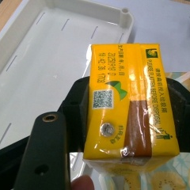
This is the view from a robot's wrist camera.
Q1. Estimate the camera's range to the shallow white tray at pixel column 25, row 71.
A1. 32.3 centimeters.

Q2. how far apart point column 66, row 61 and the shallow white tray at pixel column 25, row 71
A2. 7.5 centimeters.

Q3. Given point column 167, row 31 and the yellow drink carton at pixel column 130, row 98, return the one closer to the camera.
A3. The yellow drink carton at pixel column 130, row 98.

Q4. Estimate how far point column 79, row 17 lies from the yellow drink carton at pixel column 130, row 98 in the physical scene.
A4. 32.6 centimeters.

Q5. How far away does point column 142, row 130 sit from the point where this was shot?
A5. 8.2 centimeters.

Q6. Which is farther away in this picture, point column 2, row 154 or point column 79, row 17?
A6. Point column 79, row 17.

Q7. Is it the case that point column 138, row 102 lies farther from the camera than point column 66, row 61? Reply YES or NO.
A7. NO.

